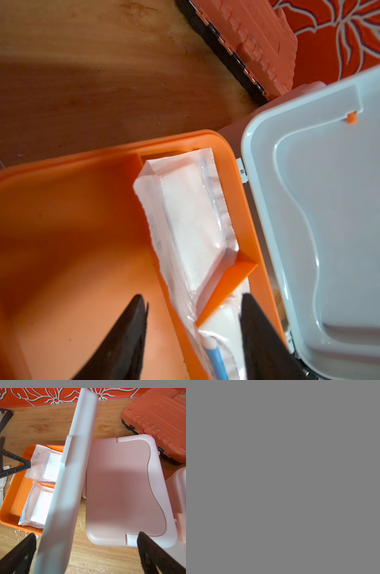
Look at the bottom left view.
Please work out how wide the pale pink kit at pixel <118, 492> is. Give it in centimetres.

Approximately 14.7 cm

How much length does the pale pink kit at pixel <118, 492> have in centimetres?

Approximately 20.9 cm

